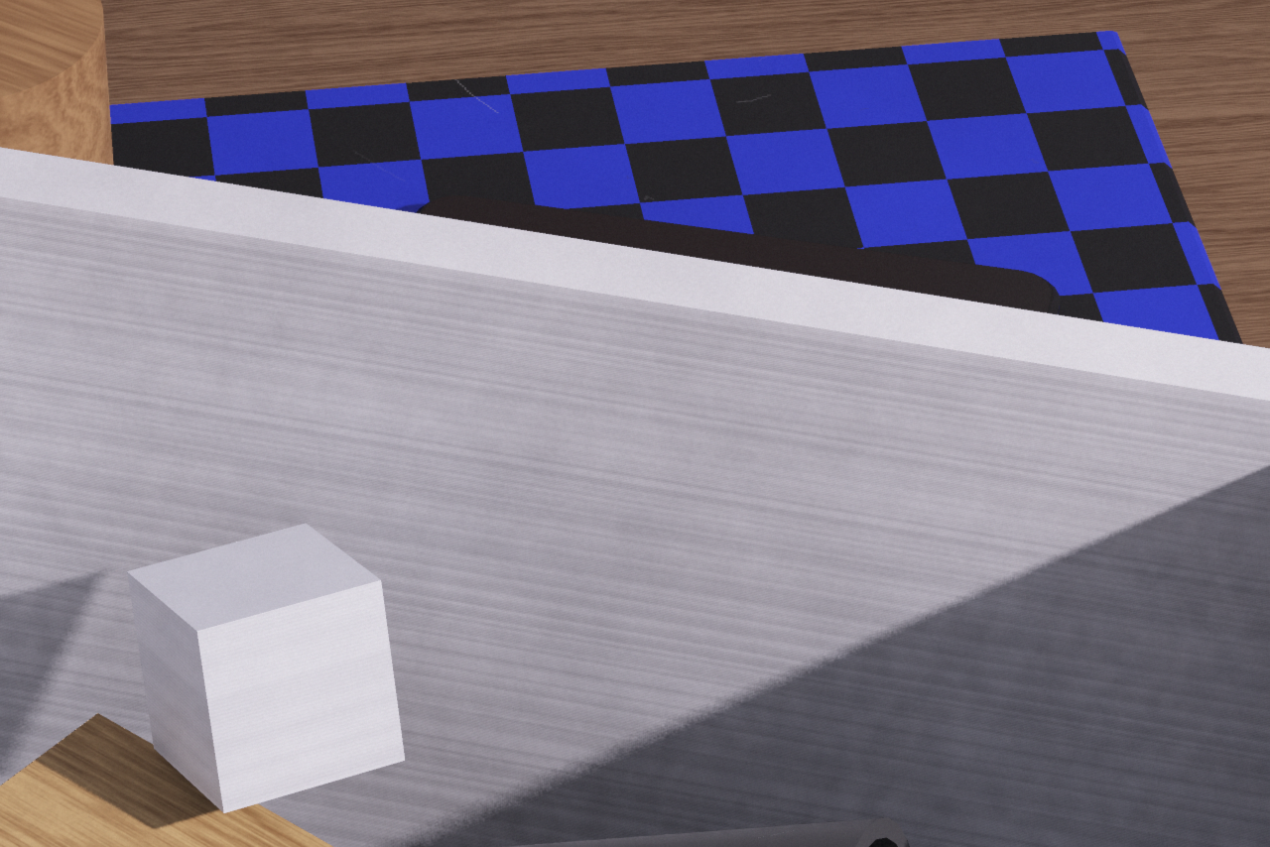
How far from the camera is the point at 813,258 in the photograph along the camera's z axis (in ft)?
3.49

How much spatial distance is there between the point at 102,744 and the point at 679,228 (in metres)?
0.30

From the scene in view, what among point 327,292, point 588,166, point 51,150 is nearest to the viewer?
point 327,292

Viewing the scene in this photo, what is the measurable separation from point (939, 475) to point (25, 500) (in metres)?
0.16

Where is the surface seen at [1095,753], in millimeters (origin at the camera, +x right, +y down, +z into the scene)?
(76, 54, 813)

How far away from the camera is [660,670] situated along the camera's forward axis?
2.709 feet

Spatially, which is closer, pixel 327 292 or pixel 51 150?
pixel 327 292

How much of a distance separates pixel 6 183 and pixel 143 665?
0.267ft

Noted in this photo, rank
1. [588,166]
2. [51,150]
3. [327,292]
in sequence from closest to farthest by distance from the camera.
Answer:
1. [327,292]
2. [51,150]
3. [588,166]

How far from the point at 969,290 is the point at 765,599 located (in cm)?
25.5

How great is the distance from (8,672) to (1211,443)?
0.23 metres

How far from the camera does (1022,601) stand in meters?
0.80

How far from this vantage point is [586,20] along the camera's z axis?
2617mm

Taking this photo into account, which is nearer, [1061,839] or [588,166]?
[1061,839]

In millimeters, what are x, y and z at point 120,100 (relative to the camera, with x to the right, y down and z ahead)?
(-266, -167, 2553)

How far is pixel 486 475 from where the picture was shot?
0.81 meters

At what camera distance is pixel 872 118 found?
111.9 centimetres

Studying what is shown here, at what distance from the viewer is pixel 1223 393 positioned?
0.76 metres

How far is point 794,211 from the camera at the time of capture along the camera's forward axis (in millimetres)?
1090

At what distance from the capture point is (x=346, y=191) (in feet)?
3.59

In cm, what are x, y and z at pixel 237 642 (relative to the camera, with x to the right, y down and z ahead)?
(-6.2, 3.4, 77.3)

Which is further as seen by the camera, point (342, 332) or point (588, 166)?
point (588, 166)

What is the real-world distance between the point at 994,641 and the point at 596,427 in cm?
7.4
